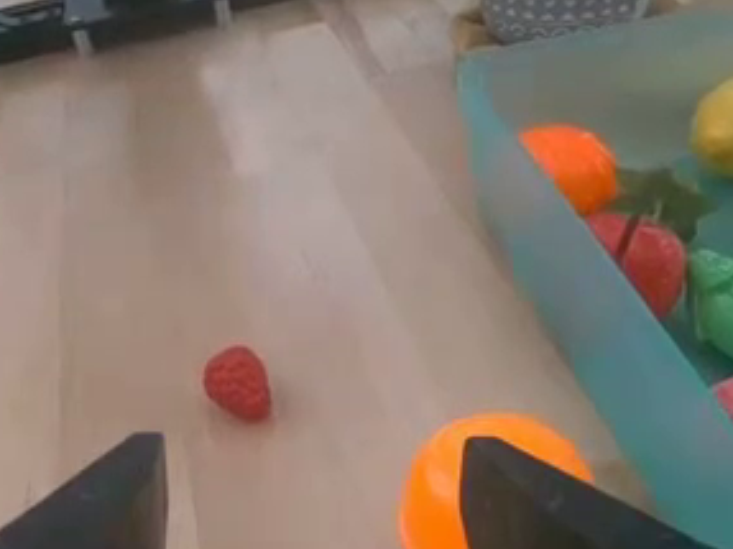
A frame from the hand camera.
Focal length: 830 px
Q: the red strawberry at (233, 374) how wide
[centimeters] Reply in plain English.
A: In reality, the red strawberry at (233, 374) is 2.4 cm wide.
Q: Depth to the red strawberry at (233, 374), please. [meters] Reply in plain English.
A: From where the picture was taken, the red strawberry at (233, 374) is about 0.304 m away.
